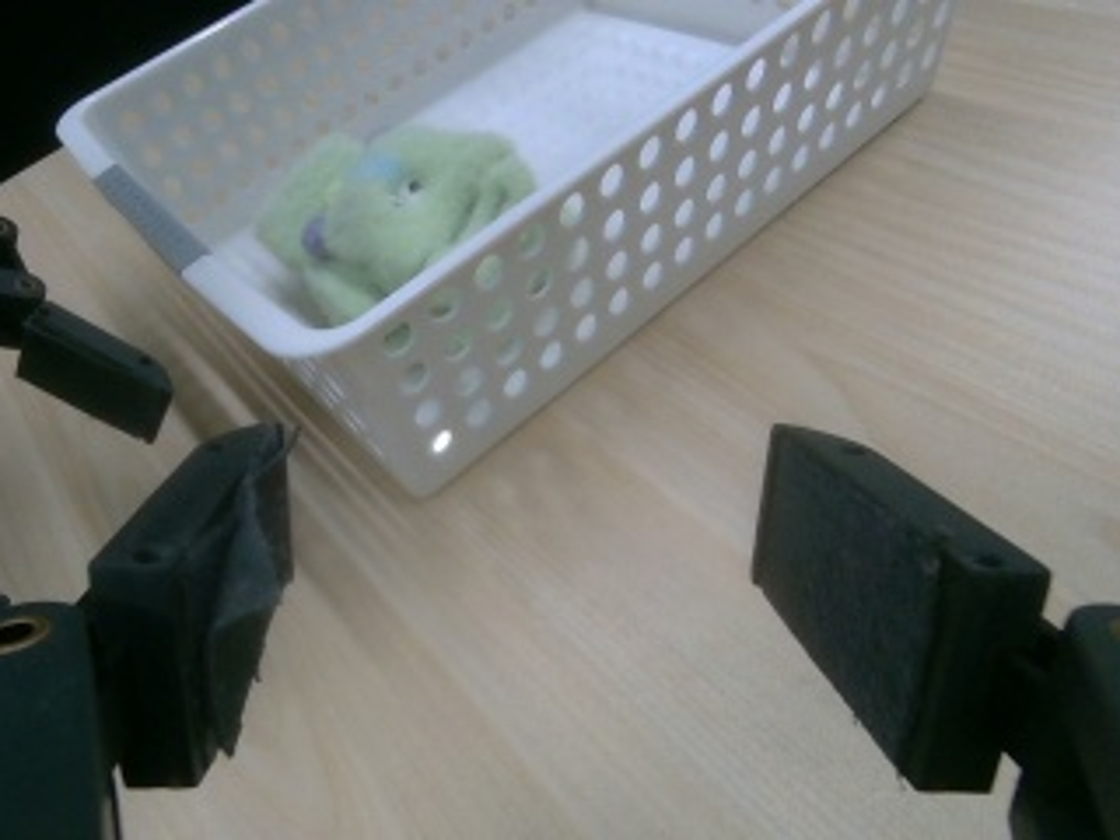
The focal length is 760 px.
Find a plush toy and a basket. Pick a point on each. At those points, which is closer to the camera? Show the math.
Plush toy: at (386, 201), depth ≈ 25.6 cm
Basket: at (680, 110), depth ≈ 20.5 cm
Depths: 20.5 < 25.6
Answer: basket
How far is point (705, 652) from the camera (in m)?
0.192
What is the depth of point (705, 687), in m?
0.187
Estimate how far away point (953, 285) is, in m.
0.242
